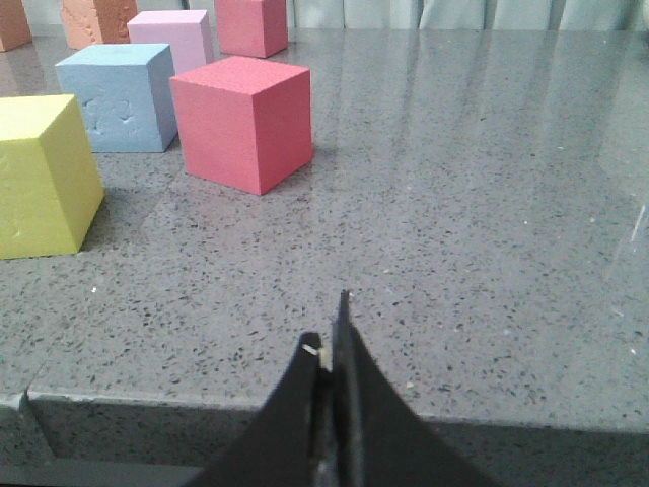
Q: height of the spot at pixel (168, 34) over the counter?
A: Its height is 0.051 meters.
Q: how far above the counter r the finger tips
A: The drop is 0.056 meters.
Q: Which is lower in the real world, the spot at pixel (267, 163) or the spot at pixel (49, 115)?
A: It's the spot at pixel (267, 163).
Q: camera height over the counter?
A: It's 0.146 meters up.
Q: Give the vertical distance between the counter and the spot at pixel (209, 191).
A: It's 0.000 meters up.
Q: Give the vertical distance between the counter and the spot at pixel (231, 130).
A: It's 0.038 meters up.
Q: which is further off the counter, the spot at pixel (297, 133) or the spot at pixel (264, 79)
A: The spot at pixel (264, 79) is higher.
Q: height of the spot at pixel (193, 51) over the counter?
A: It's 0.036 meters up.
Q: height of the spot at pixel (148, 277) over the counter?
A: Its height is 0.000 meters.
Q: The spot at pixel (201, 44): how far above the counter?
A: Its height is 0.042 meters.
